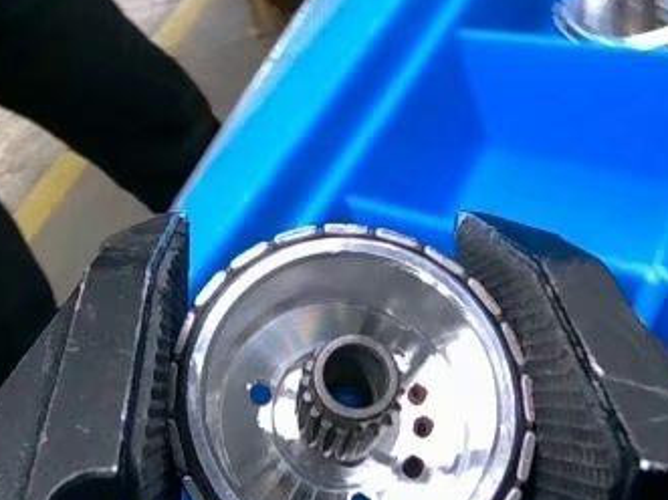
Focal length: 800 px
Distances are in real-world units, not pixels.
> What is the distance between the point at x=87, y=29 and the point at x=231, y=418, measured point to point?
71 centimetres
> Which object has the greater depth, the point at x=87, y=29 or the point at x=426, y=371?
the point at x=87, y=29
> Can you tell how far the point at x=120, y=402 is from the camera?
6 centimetres
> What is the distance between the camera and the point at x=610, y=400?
7 centimetres
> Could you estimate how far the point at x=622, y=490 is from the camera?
7 centimetres
